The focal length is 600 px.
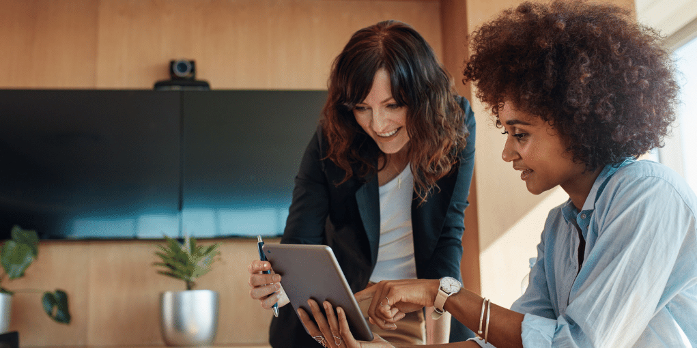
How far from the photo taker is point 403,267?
1.63 metres

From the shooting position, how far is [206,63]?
3447mm

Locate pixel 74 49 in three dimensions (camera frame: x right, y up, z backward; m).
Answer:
(-1.57, 0.71, -3.39)

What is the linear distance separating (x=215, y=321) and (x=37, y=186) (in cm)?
123

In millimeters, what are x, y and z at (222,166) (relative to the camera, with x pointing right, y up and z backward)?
(-685, 39, -3235)

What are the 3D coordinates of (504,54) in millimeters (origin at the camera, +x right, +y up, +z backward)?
(297, 228, -1144)

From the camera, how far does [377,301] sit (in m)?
1.15

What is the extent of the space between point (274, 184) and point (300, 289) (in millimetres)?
2098

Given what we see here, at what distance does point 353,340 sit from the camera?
110 centimetres

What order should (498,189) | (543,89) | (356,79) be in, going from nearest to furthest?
(543,89)
(356,79)
(498,189)

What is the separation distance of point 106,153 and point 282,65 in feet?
3.58

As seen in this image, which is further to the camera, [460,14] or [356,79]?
[460,14]

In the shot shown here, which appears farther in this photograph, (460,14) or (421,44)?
(460,14)

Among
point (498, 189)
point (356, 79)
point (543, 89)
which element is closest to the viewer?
point (543, 89)

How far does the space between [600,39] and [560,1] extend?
5.8 inches

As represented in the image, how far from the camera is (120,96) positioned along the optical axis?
10.6 feet

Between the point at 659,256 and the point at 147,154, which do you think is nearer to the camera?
the point at 659,256

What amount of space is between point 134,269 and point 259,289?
2099 mm

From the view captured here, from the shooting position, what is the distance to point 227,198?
321 cm

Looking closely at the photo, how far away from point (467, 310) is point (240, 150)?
2.41 meters

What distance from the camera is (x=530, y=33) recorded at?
1093 mm

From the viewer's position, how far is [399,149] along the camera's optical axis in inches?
62.2

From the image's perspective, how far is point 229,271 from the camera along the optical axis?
10.7ft
